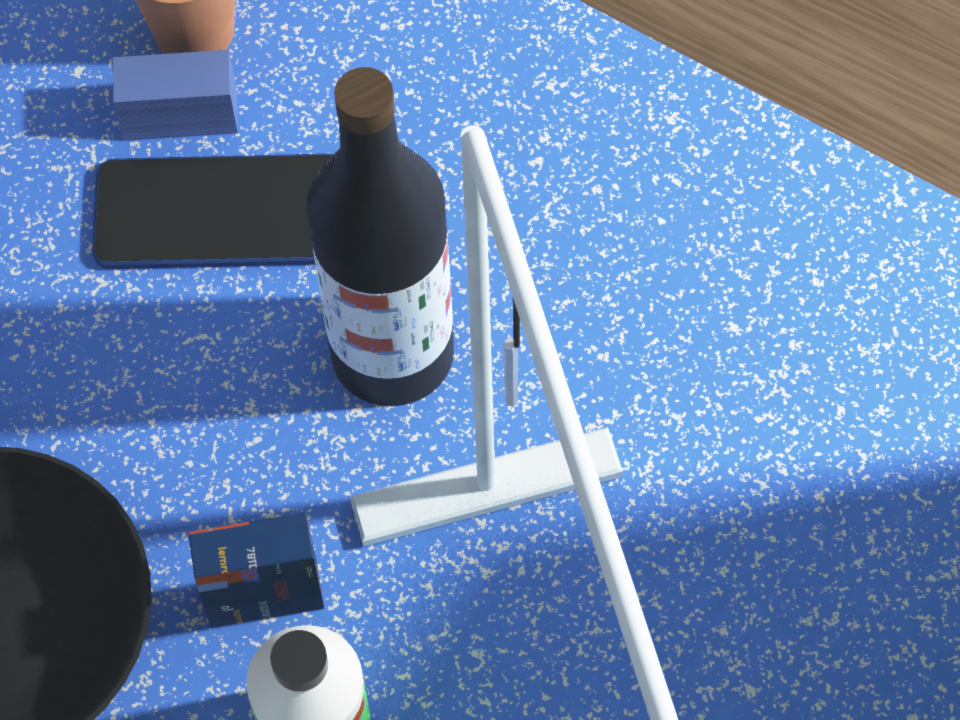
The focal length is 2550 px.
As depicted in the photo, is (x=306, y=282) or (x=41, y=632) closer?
(x=41, y=632)

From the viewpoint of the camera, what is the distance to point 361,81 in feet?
4.26

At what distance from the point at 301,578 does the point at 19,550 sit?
0.18 metres

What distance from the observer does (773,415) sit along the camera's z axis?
1544mm

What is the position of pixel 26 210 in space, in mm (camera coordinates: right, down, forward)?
(-287, -94, 1614)

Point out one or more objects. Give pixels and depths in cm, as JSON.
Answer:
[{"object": "bottle", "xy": [306, 677], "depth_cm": 134.4}]

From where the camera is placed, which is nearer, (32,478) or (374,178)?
(374,178)

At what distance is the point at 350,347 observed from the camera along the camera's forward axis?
1491 millimetres

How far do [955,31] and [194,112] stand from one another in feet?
3.98

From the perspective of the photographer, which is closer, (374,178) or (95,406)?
(374,178)

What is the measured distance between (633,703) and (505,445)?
178 millimetres

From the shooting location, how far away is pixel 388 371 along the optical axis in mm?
1506

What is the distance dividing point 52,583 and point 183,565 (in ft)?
0.25

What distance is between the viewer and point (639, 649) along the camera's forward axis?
104.0 cm

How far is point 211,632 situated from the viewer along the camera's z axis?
4.890 feet

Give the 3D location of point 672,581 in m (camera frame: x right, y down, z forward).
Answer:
(0.113, 0.130, 1.499)

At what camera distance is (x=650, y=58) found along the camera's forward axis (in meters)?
1.66

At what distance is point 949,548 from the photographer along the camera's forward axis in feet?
4.94
